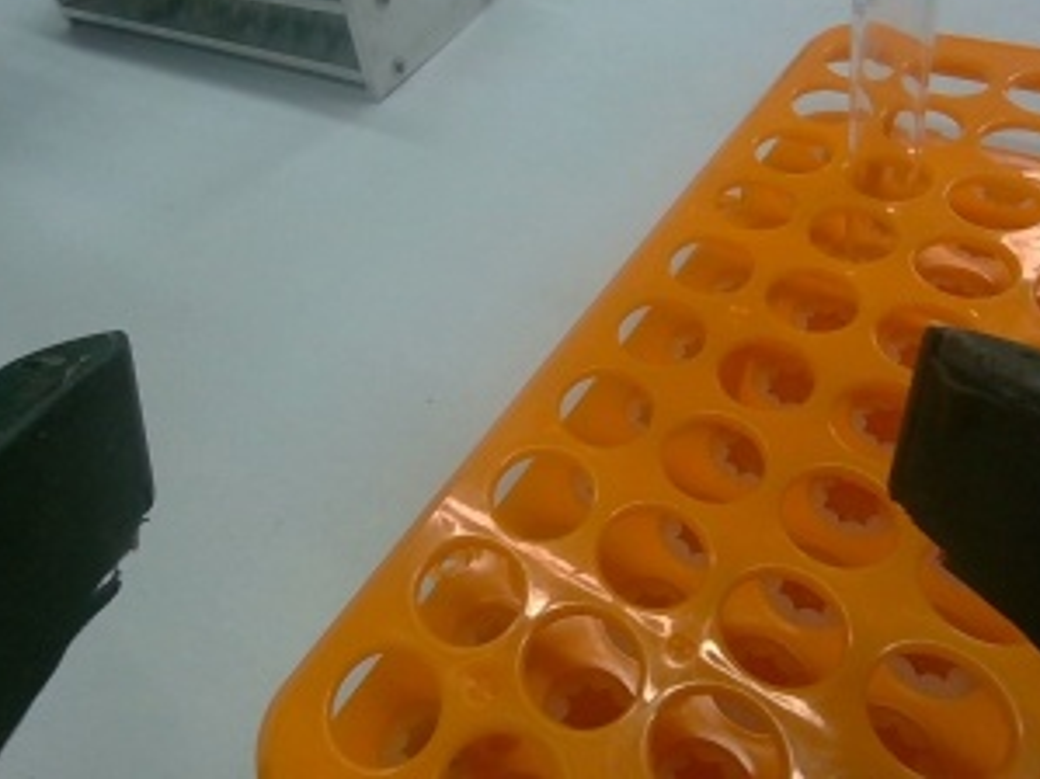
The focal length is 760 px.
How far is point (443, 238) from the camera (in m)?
0.263
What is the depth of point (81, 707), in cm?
17.8
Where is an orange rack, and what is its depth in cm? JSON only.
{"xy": [662, 603], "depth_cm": 12.6}
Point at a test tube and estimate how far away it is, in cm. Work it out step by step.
Pixel: (892, 119)
Endpoints: (850, 69), (926, 71)
Apparent span = √((926 - 850)² + (71 - 69)²) = 76 px
Real span ≈ 1.5 cm
Depth = focal length · real span / apparent span = 760 · 1.5 / 76 = 15.0 cm
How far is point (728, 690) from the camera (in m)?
0.111
